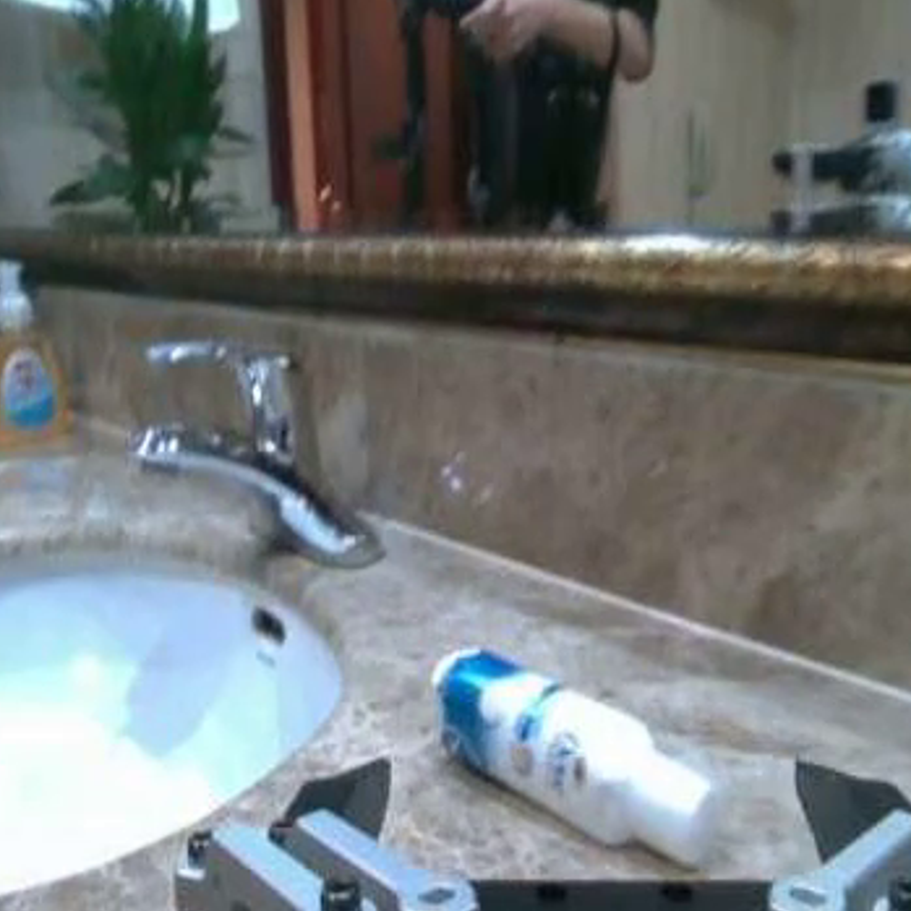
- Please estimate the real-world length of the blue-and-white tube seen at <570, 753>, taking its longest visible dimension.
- 14.3 centimeters
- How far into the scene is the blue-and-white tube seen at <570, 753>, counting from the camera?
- 35.6 centimeters
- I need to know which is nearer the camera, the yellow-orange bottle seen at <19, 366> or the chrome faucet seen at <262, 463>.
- The chrome faucet
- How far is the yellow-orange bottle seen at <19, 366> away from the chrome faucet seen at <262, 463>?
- 56.6 centimeters
